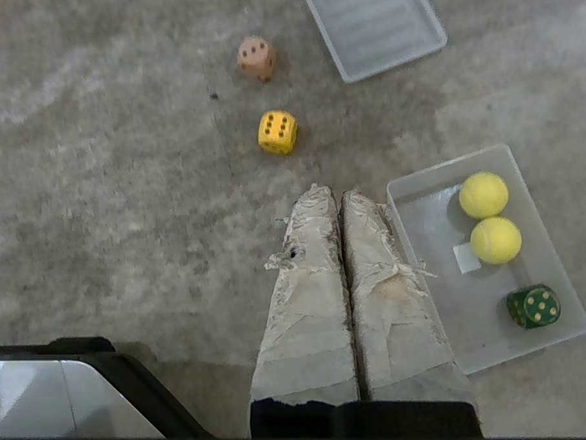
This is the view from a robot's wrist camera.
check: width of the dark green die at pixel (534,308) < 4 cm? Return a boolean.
false
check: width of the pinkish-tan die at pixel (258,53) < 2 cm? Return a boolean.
false
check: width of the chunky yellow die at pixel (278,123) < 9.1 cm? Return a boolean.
true
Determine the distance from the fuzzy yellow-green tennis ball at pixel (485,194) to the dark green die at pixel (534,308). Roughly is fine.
17 cm
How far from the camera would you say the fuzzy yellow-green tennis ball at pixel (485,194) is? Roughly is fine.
58 cm
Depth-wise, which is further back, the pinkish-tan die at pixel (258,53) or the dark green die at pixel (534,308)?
the pinkish-tan die
